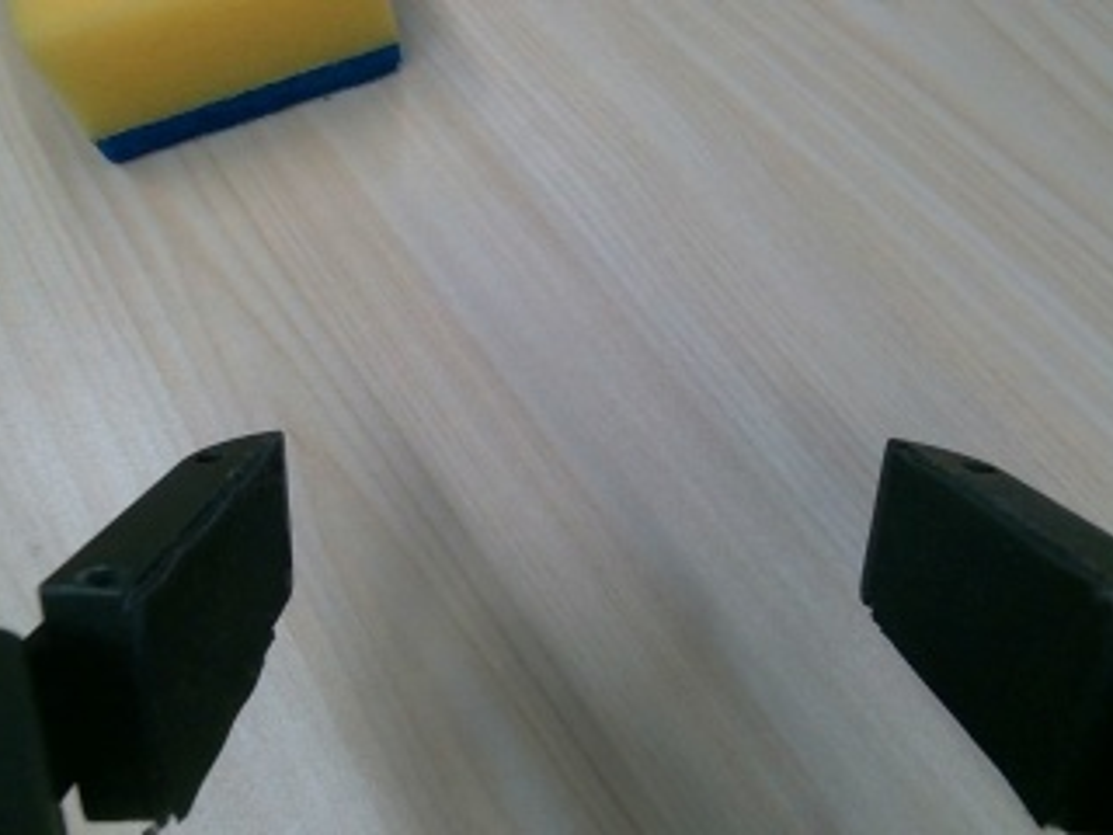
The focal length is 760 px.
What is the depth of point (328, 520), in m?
0.14
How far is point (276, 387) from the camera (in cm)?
14.8
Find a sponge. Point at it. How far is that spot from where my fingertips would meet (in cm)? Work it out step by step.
Where the fingertips would meet: at (562, 461), depth ≈ 11.2 cm
Sponge: at (165, 67), depth ≈ 14.6 cm
Ahead = object depth - fingertip depth = 14.6 - 11.2 = 3.4 cm
Right of the fingertips ≈ -7.5 cm
Down from the fingertips ≈ -7.4 cm
Total distance = sqrt(ahead^2 + right^2 + down^2) = sqrt(3.4^2 + (-7.5)^2 + (-7.4)^2) = 11.1 cm
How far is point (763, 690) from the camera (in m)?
0.13
